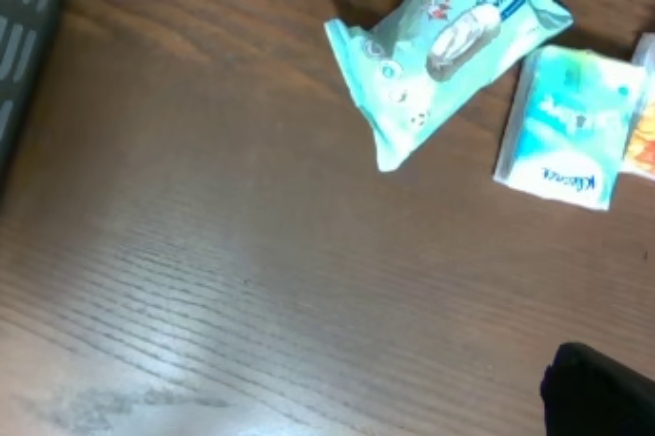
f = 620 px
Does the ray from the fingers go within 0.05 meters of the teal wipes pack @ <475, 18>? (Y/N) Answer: N
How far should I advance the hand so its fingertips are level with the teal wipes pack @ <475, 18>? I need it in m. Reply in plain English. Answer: Depth-wise, along the approach, the teal wipes pack @ <475, 18> lies in front of the fingers by 0.226 meters.
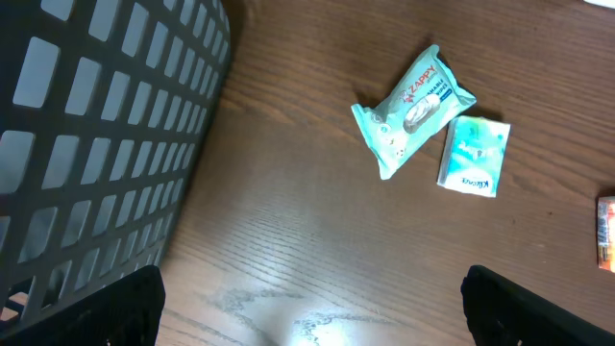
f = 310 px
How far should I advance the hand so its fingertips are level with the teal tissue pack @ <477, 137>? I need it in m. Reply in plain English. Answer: Depth-wise, along the approach, the teal tissue pack @ <477, 137> lies in front of the fingers by 0.217 meters.
